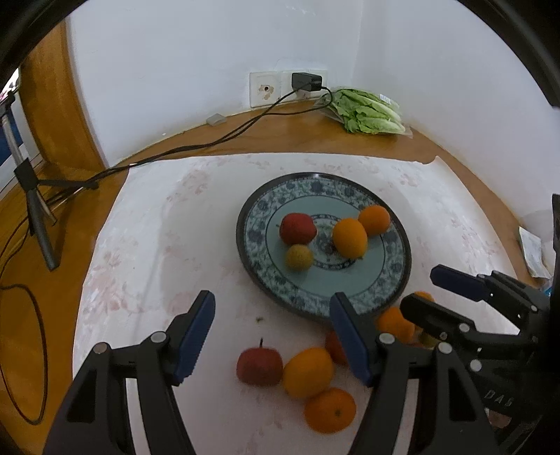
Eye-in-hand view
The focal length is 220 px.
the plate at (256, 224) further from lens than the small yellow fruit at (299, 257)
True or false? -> true
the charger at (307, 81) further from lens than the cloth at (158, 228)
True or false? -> true
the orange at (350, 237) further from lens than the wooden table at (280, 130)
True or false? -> false
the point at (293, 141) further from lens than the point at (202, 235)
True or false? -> true
